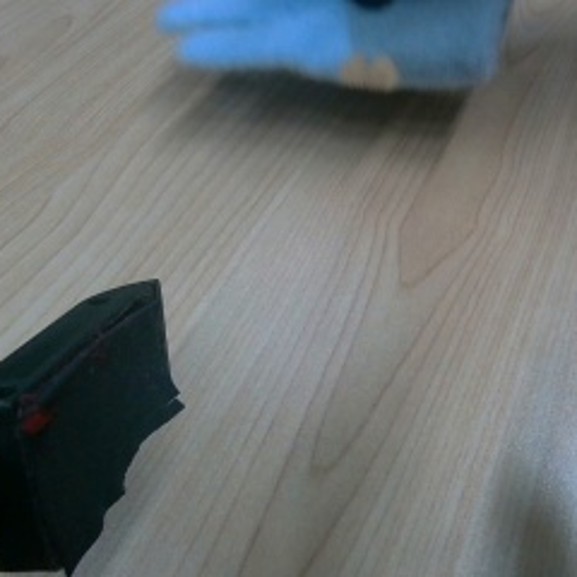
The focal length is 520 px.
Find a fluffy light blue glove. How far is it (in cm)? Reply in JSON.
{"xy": [419, 44], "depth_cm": 16.3}
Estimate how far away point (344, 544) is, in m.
0.110
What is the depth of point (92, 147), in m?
0.196
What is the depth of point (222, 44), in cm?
18.2
